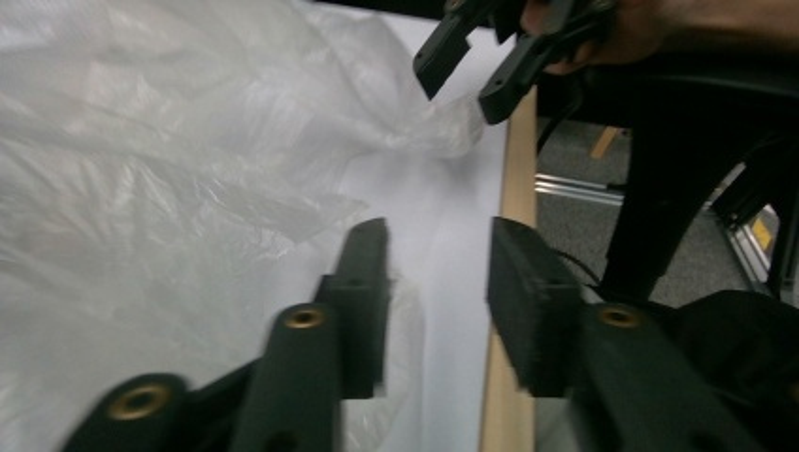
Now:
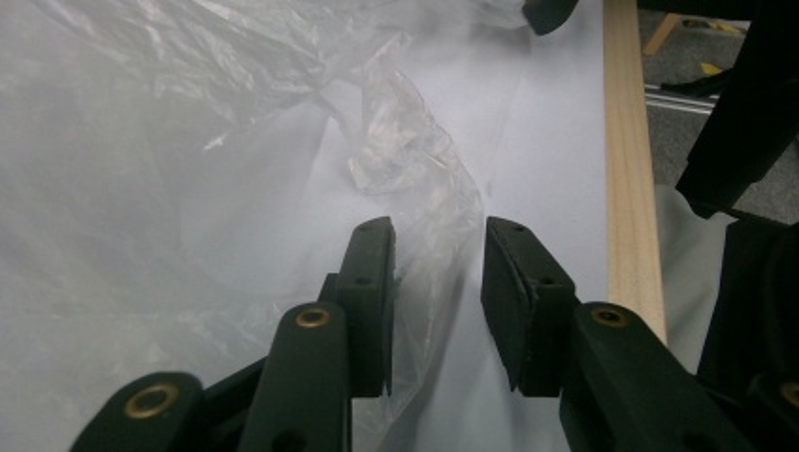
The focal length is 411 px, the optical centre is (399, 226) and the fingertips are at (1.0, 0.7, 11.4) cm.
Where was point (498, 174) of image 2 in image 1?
[426, 281]
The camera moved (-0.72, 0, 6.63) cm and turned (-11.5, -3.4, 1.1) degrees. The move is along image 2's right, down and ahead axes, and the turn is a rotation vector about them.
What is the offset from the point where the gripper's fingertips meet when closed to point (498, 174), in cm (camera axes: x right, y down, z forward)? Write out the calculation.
Same point in image 1: (426, 281)
Lens distortion: small
With the camera's turn undone = (426, 281) rotated by (11.5, 3.4, -1.1) degrees = (451, 197)
Parallax in x = 451 - 498 = -47 px
Pixels from centre = 451 - 399 = 52 px
Depth = (focal length * move right - pixels from centre * move ahead) / parallax = (411 * (-0.72) - 52 * 6.63) / (-47) = (-295.92 - 344.76) / (-47) = -640.68 / (-47) = 13.6 cm
Right of the camera = (x - centre x) * depth / focal length = (498 - 399) * 13.6 / 411 = 3.3 cm
Down from the camera = (y - centre y) * depth / focal length = (174 - 226) * 13.6 / 411 = -1.7 cm
Offset = (right, down, depth) - fingertips = (3.3, -1.7, 13.6) - (1.0, 0.7, 11.4) = (2.3, -2.4, 2.2) cm
Between the fingers? no
